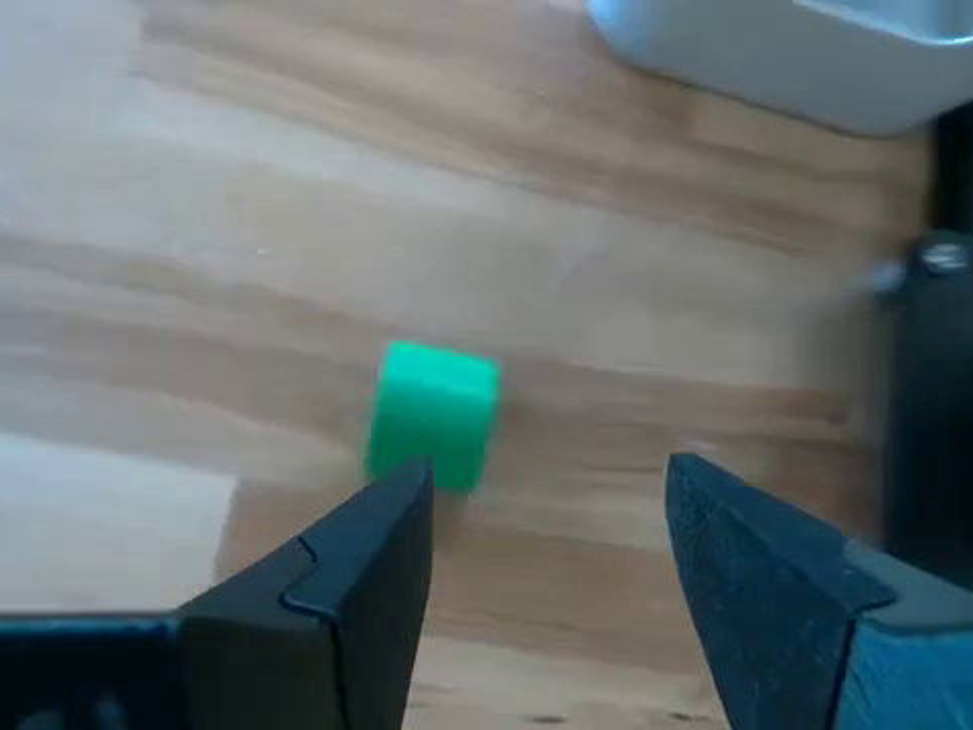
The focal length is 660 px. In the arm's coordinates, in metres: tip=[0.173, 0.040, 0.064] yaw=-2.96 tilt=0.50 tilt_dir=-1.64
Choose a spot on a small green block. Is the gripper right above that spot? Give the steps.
Small green block: at (434, 414)
Spot straight below the gripper: (496, 464)
Gap right in the picture ≈ -0.019 m
Gap up in the picture ≈ 0.014 m
Picture right, in the arm's axes = (cos(yaw), sin(yaw)) = (cos(-2.96), sin(-2.96)) = (-0.984, -0.181)
Picture up, in the arm's axes = (-sin(yaw), cos(yaw)) = (0.181, -0.984)
Move = gap right · picture right + gap up · picture up = -0.019 · (-0.984, -0.181) + 0.014 · (0.181, -0.984) = (0.021, -0.010) m
New position = tip + move = (0.173, 0.040) + (0.021, -0.010) = (0.194, 0.030) m
Distance to move = √(0.021² + (-0.010)²) = 0.023 m
Lined up (within 0.02 m)? 0.023 ≥ 0.02, so no
